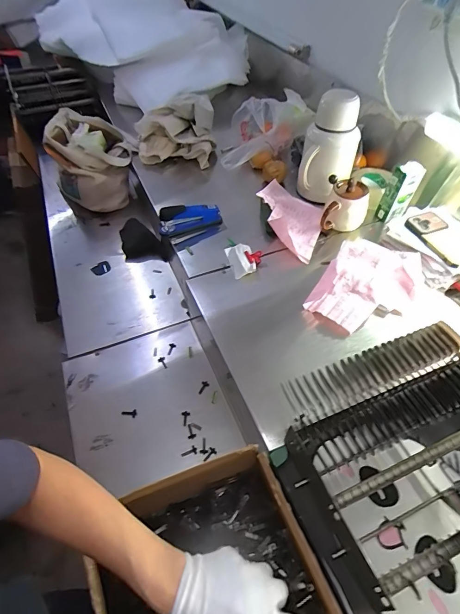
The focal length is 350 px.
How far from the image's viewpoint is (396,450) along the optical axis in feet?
1.641

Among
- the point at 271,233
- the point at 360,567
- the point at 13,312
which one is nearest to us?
the point at 360,567

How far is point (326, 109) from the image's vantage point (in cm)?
80.7

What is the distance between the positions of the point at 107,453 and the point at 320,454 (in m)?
0.386

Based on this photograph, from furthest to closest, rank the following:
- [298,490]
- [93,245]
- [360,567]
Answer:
[93,245] → [298,490] → [360,567]

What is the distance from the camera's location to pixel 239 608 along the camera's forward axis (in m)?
0.353

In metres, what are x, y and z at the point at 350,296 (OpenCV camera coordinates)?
(0.236, -0.020, 0.695)

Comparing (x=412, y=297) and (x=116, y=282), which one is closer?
(x=412, y=297)

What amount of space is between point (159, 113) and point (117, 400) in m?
0.906

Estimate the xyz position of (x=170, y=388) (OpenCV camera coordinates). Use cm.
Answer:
(-12.2, 16.9, 73.2)

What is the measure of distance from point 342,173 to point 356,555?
78.5 cm

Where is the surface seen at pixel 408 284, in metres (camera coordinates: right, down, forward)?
(0.349, -0.045, 0.692)

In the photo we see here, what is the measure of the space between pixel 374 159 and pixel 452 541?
950 millimetres

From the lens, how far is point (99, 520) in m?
0.371

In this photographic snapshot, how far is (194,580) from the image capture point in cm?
36.3

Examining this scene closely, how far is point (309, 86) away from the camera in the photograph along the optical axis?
1184 millimetres

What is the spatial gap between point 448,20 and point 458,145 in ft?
0.791

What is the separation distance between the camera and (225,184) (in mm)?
1080

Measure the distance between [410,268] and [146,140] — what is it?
823 millimetres

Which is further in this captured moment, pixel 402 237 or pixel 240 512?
pixel 402 237

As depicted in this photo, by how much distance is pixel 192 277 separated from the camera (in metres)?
0.772

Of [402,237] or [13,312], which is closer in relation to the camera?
[402,237]

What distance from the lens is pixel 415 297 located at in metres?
0.681
